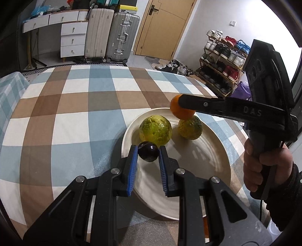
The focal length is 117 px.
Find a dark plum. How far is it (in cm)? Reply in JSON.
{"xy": [148, 152], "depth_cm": 12.3}
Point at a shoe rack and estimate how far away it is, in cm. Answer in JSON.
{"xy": [222, 62], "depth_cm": 141.0}
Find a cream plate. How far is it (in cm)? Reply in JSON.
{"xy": [198, 170], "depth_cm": 18.7}
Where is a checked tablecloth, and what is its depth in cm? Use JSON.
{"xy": [75, 113], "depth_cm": 19.4}
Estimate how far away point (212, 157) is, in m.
0.214
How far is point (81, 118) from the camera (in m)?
0.192
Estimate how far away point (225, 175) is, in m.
0.173
